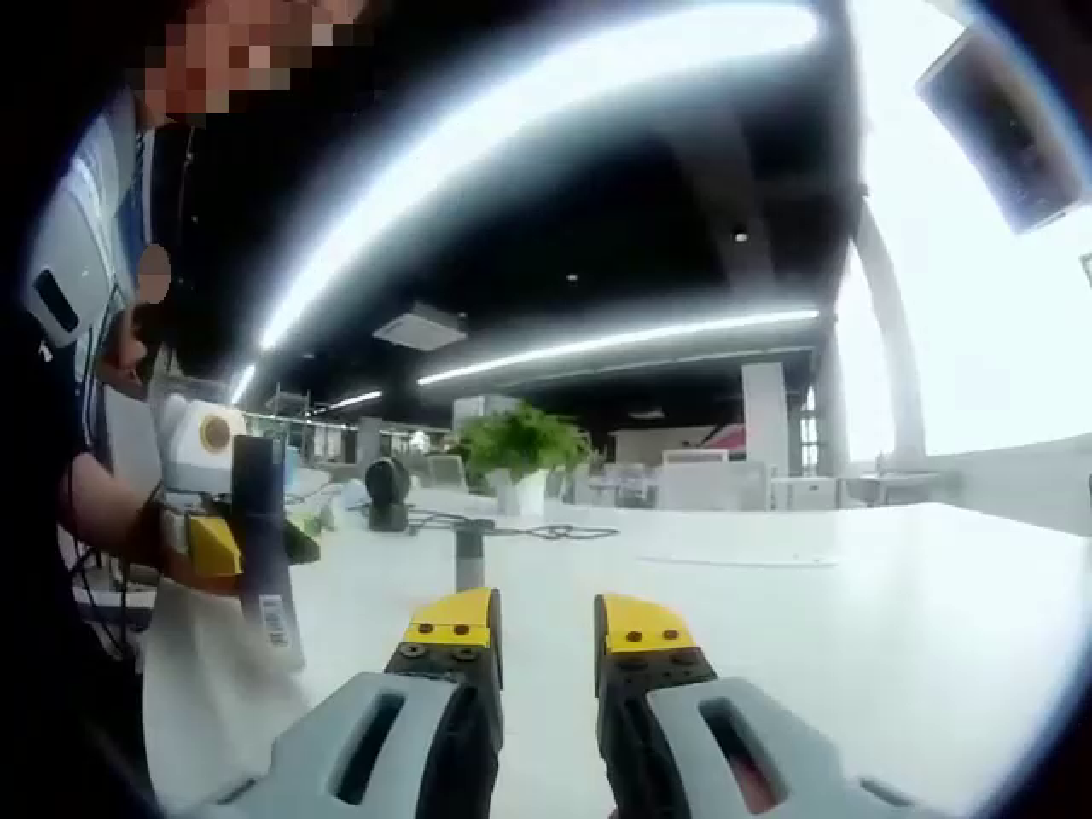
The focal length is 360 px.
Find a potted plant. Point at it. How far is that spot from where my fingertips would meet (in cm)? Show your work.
Where the fingertips would meet: at (593, 569), depth ≈ 12.8 cm
Potted plant: at (521, 454), depth ≈ 93.6 cm
Ahead = object depth - fingertip depth = 93.6 - 12.8 = 80.8 cm
Right of the fingertips ≈ -11.9 cm
Down from the fingertips ≈ 2.9 cm
Total distance = √(ahead² + right² + down²) = √(80.8² + (-11.9)² + 2.9²) = 81.7 cm
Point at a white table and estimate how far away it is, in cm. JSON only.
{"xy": [819, 599], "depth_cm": 25.7}
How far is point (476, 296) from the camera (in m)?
3.48
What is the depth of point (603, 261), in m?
2.97
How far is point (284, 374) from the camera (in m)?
4.51
